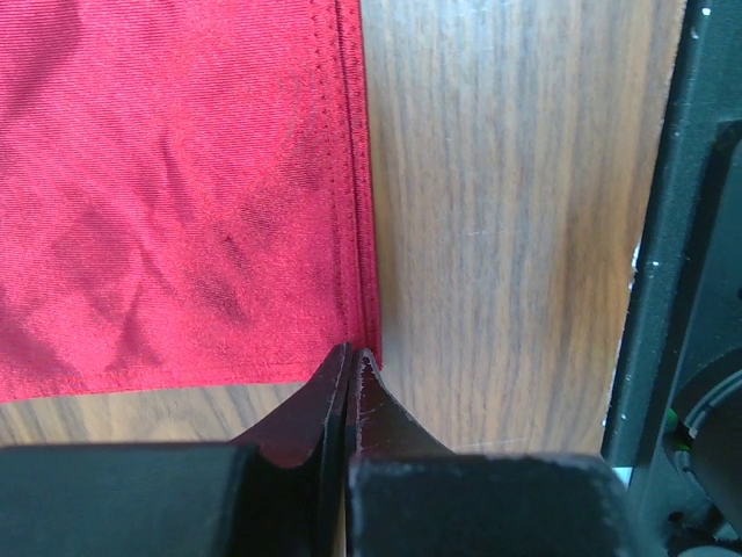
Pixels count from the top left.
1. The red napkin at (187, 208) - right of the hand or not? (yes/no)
No.
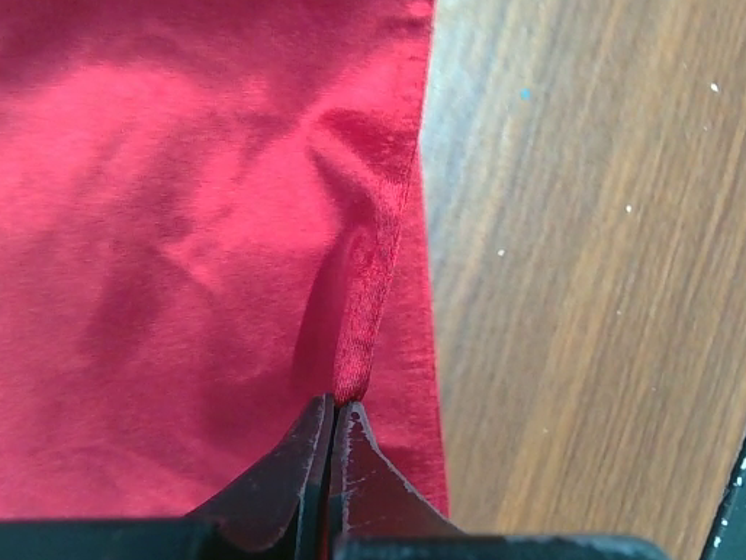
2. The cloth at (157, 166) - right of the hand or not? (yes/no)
No.
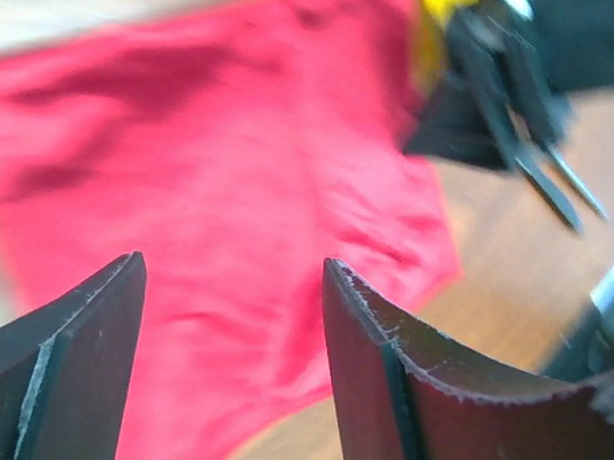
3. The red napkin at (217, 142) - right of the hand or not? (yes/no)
No.
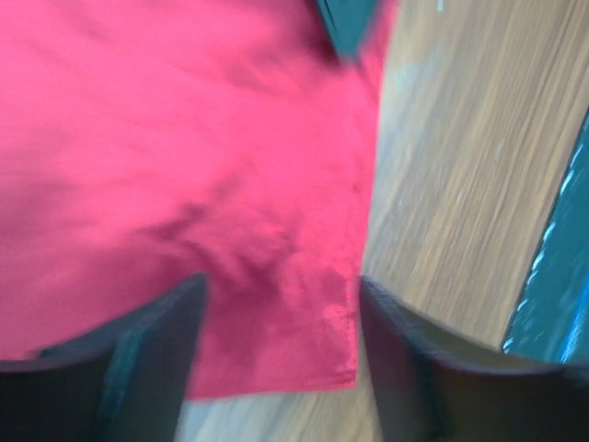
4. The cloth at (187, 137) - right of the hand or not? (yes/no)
No.
